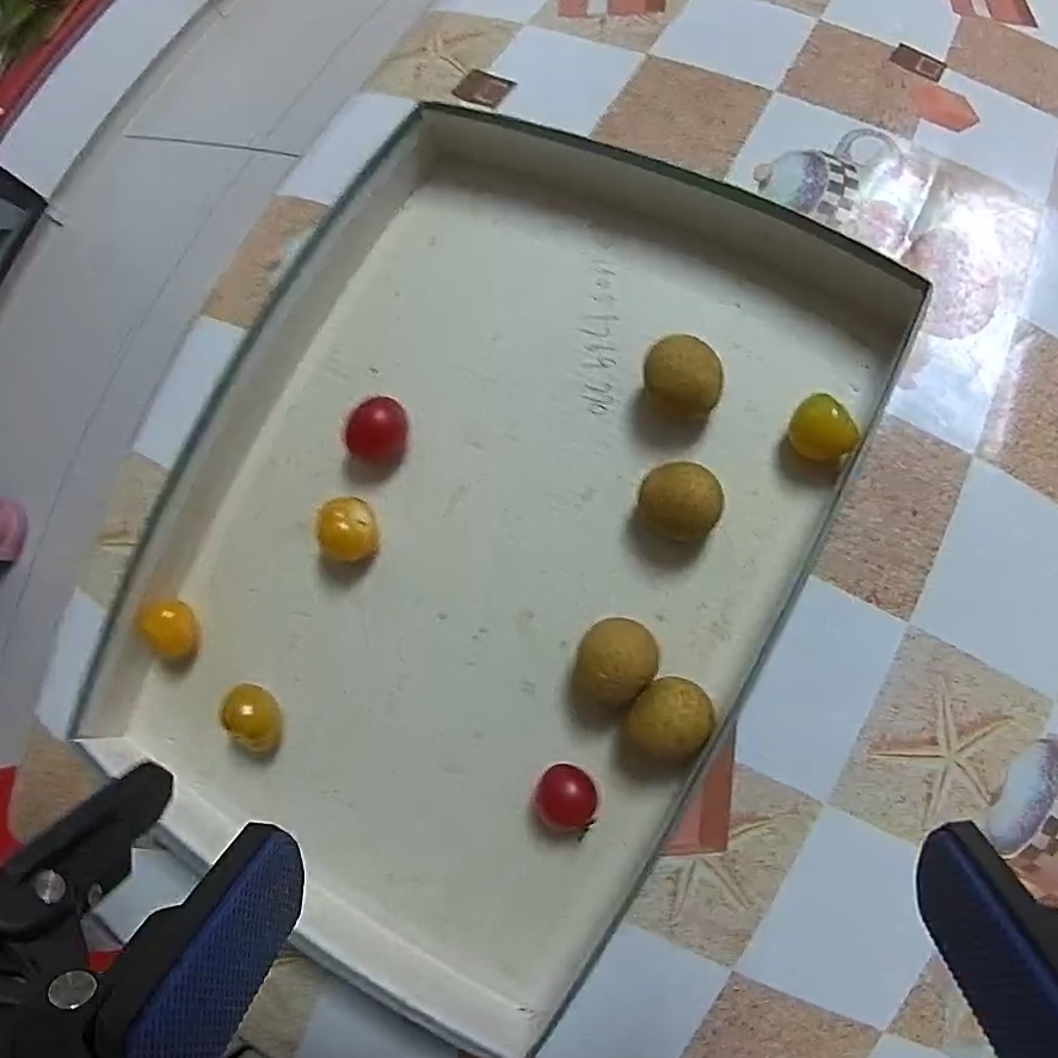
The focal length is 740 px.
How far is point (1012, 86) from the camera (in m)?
0.245
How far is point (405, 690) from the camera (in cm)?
24.7
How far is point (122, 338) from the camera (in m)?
0.934
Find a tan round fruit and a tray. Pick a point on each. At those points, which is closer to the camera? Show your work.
Tan round fruit: at (615, 660), depth: about 21.7 cm
Tray: at (496, 272), depth: about 25.7 cm
Compare the depths: 21.7 < 25.7
Closer to the camera: tan round fruit
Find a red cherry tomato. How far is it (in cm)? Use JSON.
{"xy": [376, 423], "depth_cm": 23.6}
